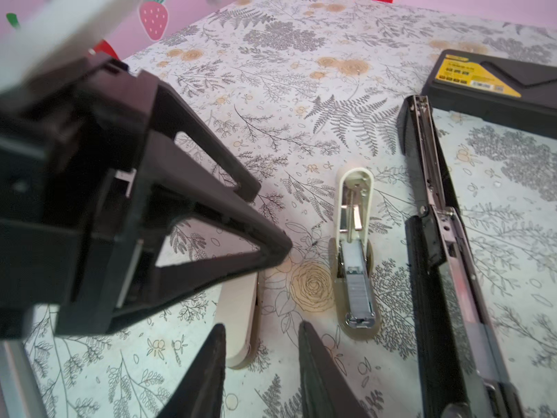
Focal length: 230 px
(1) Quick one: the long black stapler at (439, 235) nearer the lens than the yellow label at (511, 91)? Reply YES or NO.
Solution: YES
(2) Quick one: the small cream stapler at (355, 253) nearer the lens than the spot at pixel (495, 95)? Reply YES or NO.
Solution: YES
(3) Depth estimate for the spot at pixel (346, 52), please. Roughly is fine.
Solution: 38 cm
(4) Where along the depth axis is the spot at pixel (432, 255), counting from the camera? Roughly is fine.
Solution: 18 cm
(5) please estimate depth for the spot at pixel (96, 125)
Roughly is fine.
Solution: 6 cm
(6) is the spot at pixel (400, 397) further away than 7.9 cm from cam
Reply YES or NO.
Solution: YES
